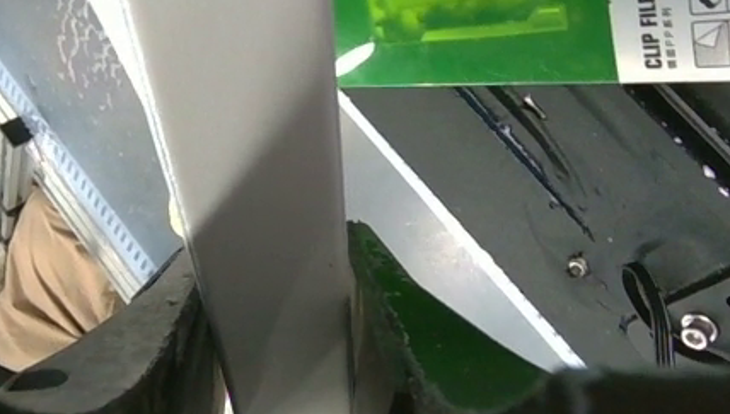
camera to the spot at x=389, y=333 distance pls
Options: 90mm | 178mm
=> 90mm
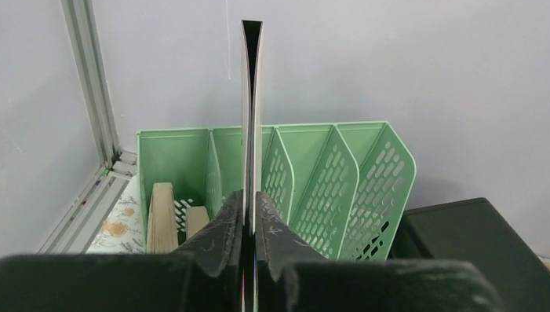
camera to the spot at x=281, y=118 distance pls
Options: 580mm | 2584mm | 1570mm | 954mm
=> 580mm
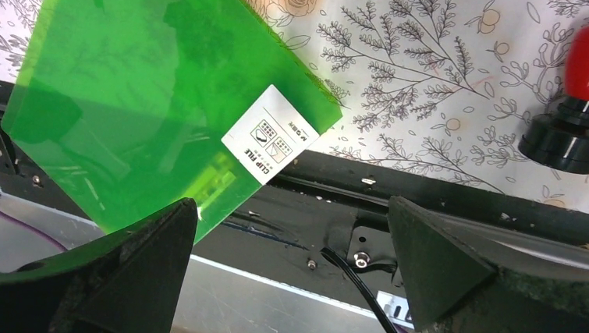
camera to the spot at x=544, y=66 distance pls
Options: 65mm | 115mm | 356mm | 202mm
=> 202mm
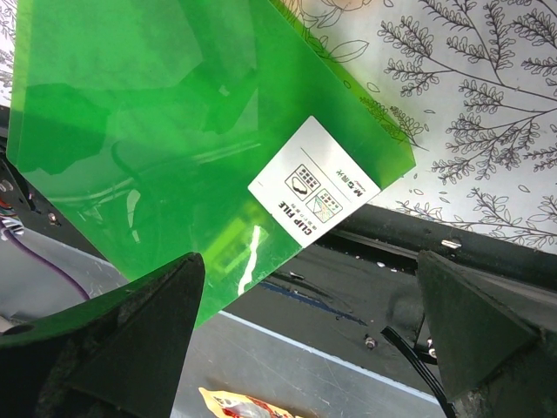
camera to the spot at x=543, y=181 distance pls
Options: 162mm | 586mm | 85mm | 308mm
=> 162mm
